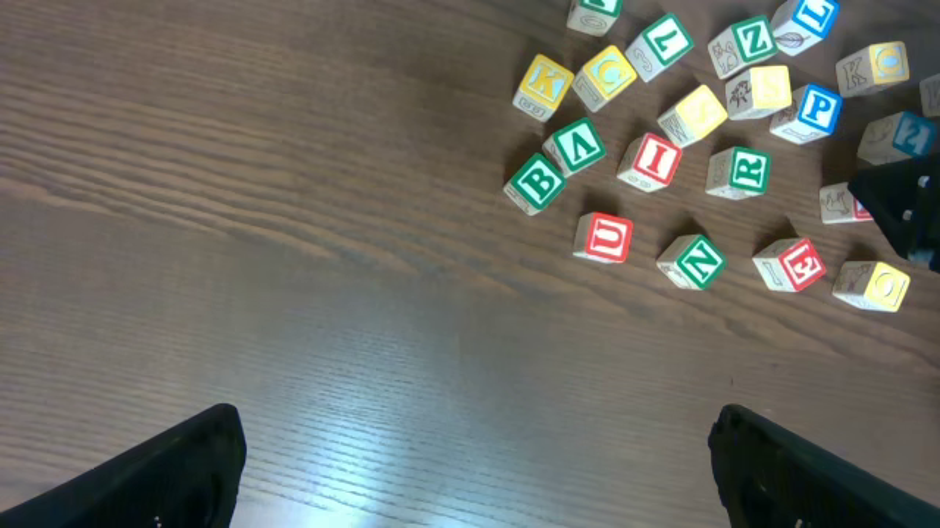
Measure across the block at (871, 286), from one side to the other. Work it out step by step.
Physical span ≈ 3.5 cm
Edges: (864, 308), (879, 263)
Apparent span = √((879 − 864)² + (308 − 263)²) = 47 px
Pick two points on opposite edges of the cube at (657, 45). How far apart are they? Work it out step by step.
Physical span ≈ 3.0 cm
Edges: (645, 29), (671, 63)
Apparent span = √((671 − 645)² + (63 − 29)²) = 43 px
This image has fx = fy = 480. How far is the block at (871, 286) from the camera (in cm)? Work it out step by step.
Distance = focal length × physical span / apparent span = 480 × 3.5 / 47 = 35.7 cm
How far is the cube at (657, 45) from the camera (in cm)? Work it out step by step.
Distance = focal length × physical span / apparent span = 480 × 3.0 / 43 = 33.5 cm
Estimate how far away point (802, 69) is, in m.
0.380
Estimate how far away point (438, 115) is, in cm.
35.3
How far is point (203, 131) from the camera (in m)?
0.338
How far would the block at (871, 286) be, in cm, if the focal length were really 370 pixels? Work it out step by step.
Distance = focal length × physical span / apparent span = 370 × 3.5 / 47 = 27.6 cm
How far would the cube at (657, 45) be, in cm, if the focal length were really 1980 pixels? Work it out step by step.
Distance = focal length × physical span / apparent span = 1980 × 3.0 / 43 = 138.1 cm
